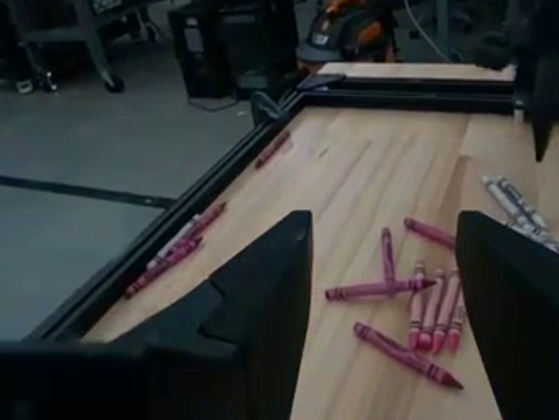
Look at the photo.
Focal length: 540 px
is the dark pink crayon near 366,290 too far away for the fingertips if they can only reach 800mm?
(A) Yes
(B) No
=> (B) No
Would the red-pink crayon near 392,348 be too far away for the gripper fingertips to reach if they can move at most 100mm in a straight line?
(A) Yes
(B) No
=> (A) Yes
